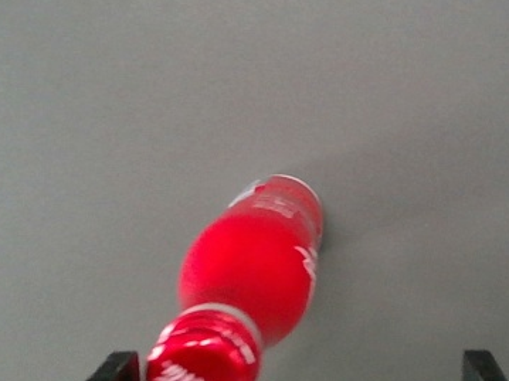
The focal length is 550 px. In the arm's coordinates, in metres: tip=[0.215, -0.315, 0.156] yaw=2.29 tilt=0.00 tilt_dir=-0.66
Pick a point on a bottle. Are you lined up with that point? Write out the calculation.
Bottle: at (248, 268)
Where the gripper would land: (301, 326)
Gap right in the picture ≈ -0.016 m
Gap up in the picture ≈ 0.021 m
Picture right, in the arm's axes = (cos(yaw), sin(yaw)) = (cos(2.29), sin(2.29)) = (-0.659, 0.752)
Picture up, in the arm's axes = (-sin(yaw), cos(yaw)) = (-0.752, -0.659)
Move = gap right × picture right + gap up × picture up = -0.016 × (-0.659, 0.752) + 0.021 × (-0.752, -0.659) = (-0.005, -0.026) m
Target = tip + move = (0.215, -0.315) + (-0.005, -0.026) = (0.210, -0.341) m
Distance to move = √((-0.005)² + (-0.026)²) = 0.026 m
Lined up (within 0.02 m)? 0.026 ≥ 0.02, so no
